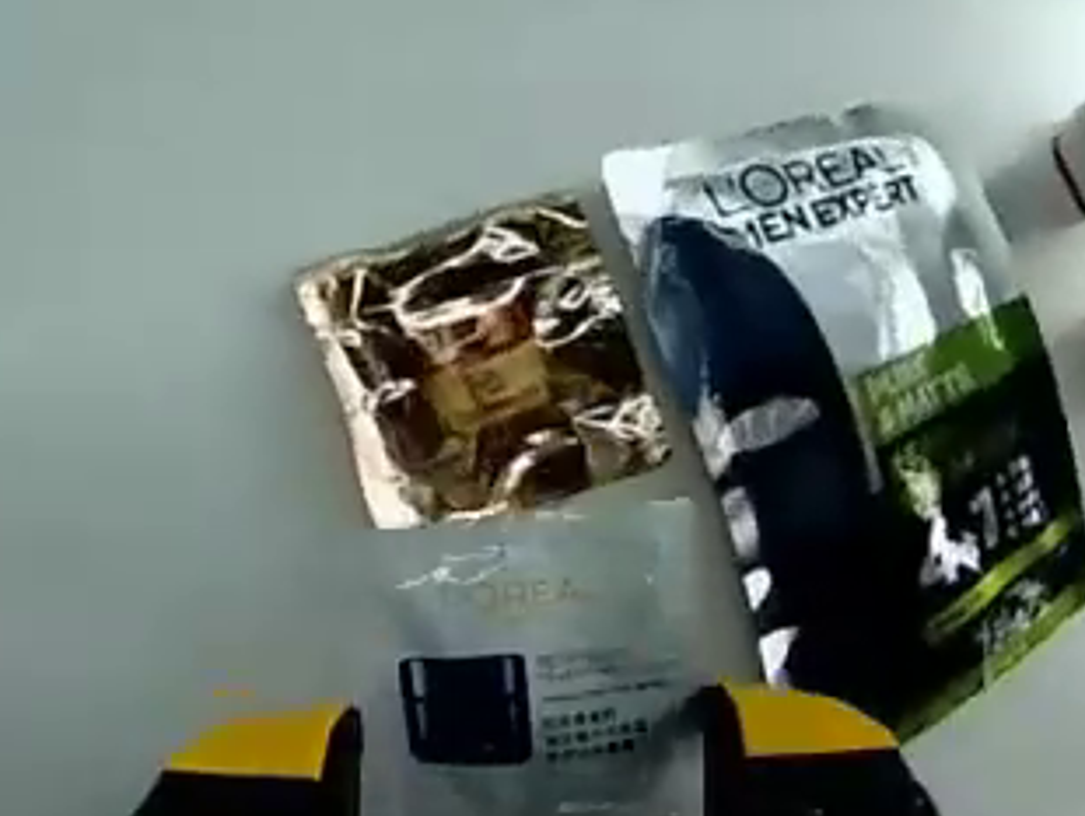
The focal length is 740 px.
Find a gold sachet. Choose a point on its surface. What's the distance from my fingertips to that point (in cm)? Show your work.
Where the fingertips would meet: pixel (478, 646), depth ≈ 12.4 cm
Gold sachet: pixel (481, 365), depth ≈ 15.0 cm
Forward = object depth - fingertip depth = 15.0 - 12.4 = 2.6 cm
Right of the fingertips ≈ 0.0 cm
Down from the fingertips ≈ -4.9 cm
Straight-line distance = √(forward² + right² + down²) = √(2.6² + 0.0² + (-4.9)²) = 5.5 cm
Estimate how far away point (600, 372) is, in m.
0.152
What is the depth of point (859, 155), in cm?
16.9
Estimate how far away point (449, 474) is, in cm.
14.6
